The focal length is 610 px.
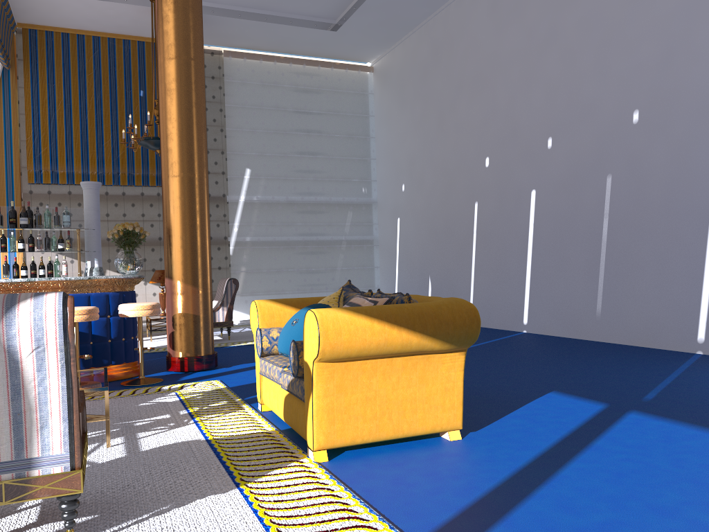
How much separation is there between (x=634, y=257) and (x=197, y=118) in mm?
5361

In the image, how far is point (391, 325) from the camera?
3307 millimetres

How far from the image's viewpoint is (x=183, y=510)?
8.77 ft

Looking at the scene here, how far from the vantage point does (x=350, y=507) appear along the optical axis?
2.65m

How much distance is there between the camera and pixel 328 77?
1383cm

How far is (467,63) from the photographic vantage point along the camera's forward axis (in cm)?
1065

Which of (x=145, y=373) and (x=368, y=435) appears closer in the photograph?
(x=368, y=435)

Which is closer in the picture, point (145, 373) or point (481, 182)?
point (145, 373)

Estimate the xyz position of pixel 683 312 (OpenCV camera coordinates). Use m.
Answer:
(3.53, 0.45, 6.86)

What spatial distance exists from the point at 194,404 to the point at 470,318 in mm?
2527

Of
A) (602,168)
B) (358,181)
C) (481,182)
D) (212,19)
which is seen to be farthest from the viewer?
(358,181)

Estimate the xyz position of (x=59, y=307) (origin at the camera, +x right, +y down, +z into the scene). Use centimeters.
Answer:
(-109, 12, 217)

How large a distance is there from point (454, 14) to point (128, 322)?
7992mm

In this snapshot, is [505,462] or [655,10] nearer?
[505,462]

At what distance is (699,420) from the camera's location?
3.93 metres

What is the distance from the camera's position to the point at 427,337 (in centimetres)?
339

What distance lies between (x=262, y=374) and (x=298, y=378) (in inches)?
36.7

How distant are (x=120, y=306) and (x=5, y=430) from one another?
12.8 ft

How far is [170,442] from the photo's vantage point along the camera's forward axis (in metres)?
3.78

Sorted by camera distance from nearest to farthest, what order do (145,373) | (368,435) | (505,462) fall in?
(505,462) → (368,435) → (145,373)

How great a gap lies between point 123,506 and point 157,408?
2.11m

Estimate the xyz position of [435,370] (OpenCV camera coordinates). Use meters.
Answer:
(0.40, 0.57, 3.57)

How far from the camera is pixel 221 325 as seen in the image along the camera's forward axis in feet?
31.0
